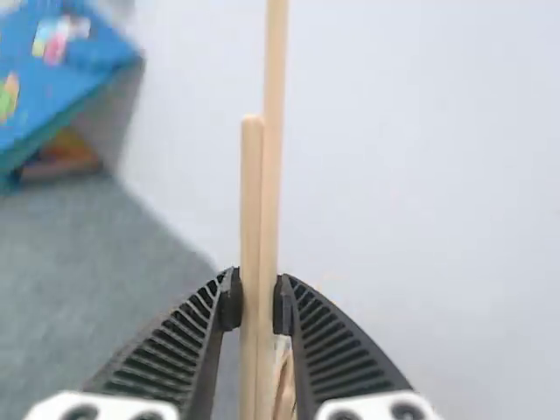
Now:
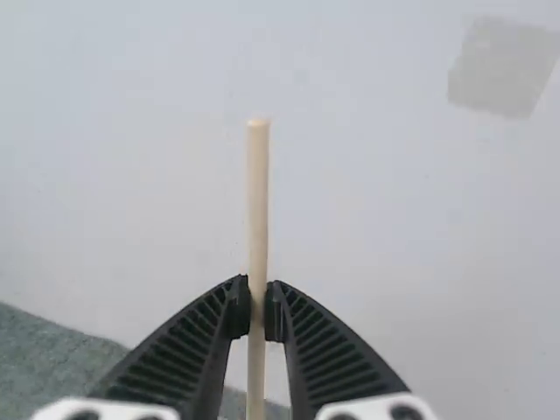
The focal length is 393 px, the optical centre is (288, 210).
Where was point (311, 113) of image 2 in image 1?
[453, 146]
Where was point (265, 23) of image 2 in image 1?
[448, 64]
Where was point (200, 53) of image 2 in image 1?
[383, 68]
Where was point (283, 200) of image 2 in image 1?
[397, 204]
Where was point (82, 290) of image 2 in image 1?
[200, 210]
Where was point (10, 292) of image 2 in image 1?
[139, 190]
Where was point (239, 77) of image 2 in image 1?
[406, 97]
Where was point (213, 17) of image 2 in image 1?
[406, 44]
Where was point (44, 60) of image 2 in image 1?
[251, 26]
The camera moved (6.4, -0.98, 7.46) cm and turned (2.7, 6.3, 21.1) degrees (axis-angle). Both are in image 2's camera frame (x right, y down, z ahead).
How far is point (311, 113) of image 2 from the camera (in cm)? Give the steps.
Match in image 1: (453, 146)
Lens distortion: small
Without the rotation = (453, 146) rotated by (-2.7, -6.3, -21.1) degrees = (375, 121)
Disparity in x = 375 - 311 = 64 px
Pixels from centre = 375 - 288 = 87 px
Depth = (focal length * move right - pixels from centre * move ahead) / disparity = (393 * 6.4 - 87 * 7.46) / 64 = (2515.2 - 649.02) / 64 = 1866.18 / 64 = 29.2 cm
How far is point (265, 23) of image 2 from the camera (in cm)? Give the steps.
Match in image 1: (448, 64)
Lens distortion: small
Without the rotation = (448, 64) rotated by (-2.7, -6.3, -21.1) degrees = (342, 51)
Disparity in x = 342 - 265 = 77 px
Pixels from centre = 342 - 288 = 54 px
Depth = (focal length * move right - pixels from centre * move ahead) / disparity = (393 * 6.4 - 54 * 7.46) / 77 = (2515.2 - 402.84) / 77 = 2112.36 / 77 = 27.4 cm
